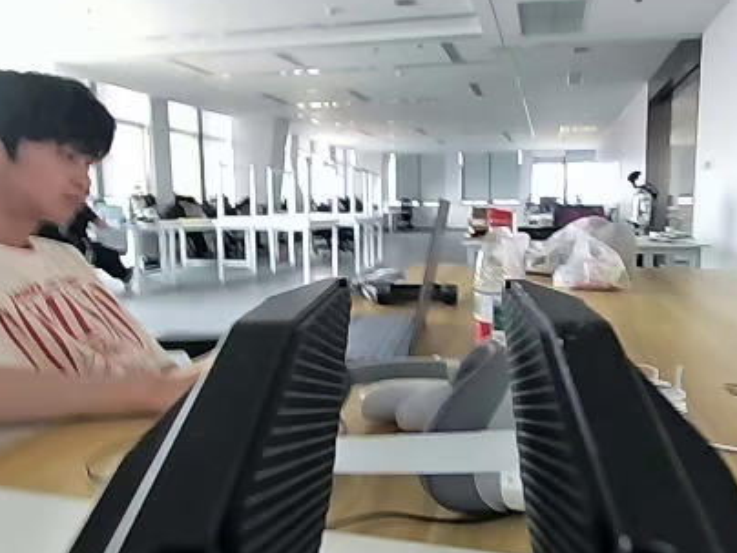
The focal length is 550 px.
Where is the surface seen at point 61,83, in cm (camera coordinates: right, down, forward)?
(-42.9, -27.4, 84.2)

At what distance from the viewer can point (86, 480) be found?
51.2 cm

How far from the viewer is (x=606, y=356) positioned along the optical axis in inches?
2.52

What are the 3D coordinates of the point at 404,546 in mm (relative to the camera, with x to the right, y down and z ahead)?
(24, 178, 368)

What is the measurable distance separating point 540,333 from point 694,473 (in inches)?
0.93

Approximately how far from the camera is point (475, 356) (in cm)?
45.6

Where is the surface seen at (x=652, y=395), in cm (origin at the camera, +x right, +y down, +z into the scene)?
(3.2, 1.4, 6.0)

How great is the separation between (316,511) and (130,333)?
2.899ft

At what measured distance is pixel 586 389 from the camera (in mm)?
61

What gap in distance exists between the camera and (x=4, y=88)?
0.812 metres

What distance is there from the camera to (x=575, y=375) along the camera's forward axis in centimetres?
6.2

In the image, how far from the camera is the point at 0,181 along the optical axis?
0.814m

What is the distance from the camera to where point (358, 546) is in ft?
1.223

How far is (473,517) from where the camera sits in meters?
0.394
